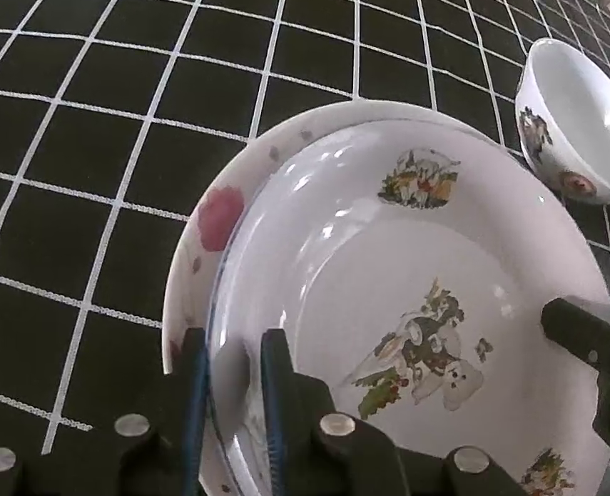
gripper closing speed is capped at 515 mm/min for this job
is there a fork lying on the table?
no, there's no fork in view.
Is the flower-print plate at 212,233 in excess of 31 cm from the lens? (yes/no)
no
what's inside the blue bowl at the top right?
the bowl is white, and looks empty
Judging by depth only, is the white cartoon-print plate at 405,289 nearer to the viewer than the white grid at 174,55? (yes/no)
yes
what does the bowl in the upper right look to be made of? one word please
ceramic
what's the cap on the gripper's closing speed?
515 mm/min
